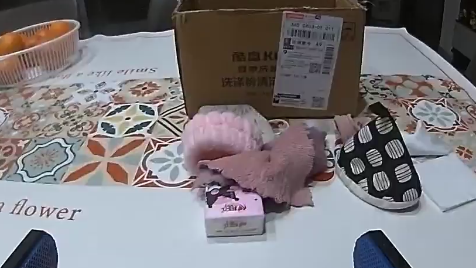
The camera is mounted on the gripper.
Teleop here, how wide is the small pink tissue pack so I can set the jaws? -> 5.1 centimetres
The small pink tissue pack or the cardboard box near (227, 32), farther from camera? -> the cardboard box
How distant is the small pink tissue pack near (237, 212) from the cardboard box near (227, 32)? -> 21.9 centimetres
